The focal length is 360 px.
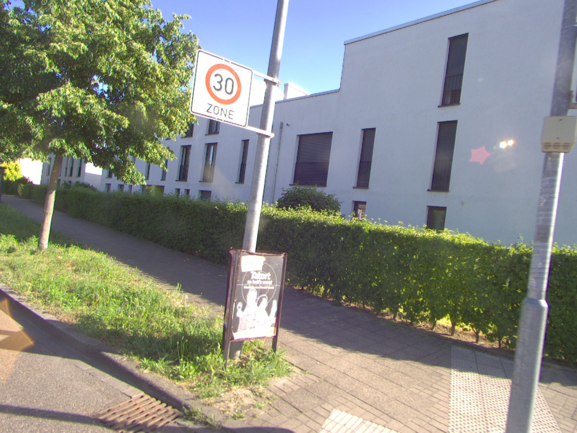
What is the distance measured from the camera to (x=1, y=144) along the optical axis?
14.6 meters

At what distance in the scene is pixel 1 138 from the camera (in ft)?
47.9

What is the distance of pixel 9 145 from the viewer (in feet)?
48.7

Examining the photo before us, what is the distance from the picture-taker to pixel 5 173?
26.4m

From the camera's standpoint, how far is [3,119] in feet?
46.0

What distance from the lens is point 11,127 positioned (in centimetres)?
1489
